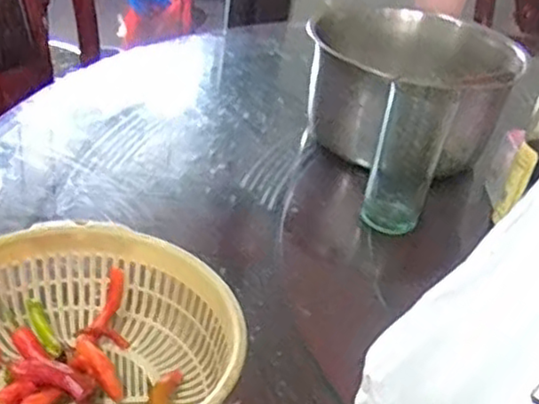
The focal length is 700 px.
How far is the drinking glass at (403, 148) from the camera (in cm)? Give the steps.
Opposite edges: (426, 85), (389, 235)
Real size ≈ 14.2 cm
Size in the image = √((426 − 389)² + (235 − 85)²) = 154 px
Depth = focal length × real size / size in the image = 700 × 14.2 / 154 = 64.5 cm
